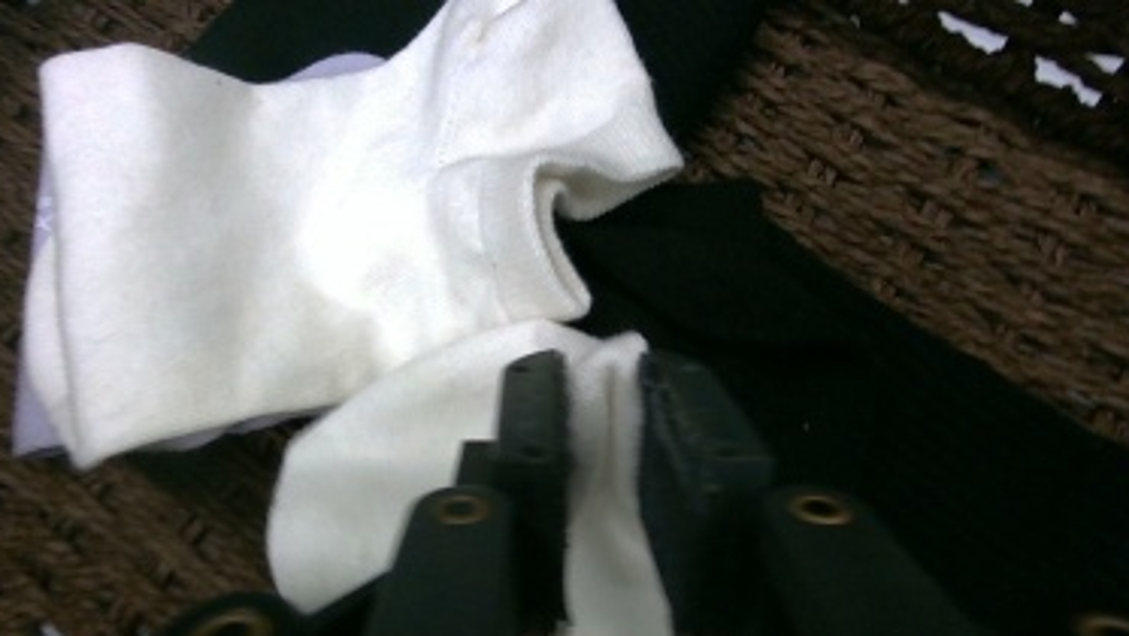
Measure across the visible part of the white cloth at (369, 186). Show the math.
True size ≈ 13.8 cm
Endpoints: (34, 271), (656, 115)
Apparent size = sqrt((656 - 34)^2 + (271 - 115)^2) = 641 px
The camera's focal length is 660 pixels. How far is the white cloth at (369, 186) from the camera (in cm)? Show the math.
Distance from the camera = focal length * true size / apparent size = 660 * 13.8 / 641 = 14.2 cm
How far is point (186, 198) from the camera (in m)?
0.129
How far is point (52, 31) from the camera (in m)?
0.195
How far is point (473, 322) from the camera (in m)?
0.103
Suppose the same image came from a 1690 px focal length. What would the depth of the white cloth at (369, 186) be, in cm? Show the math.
Distance from the camera = focal length * true size / apparent size = 1690 * 13.8 / 641 = 36.4 cm
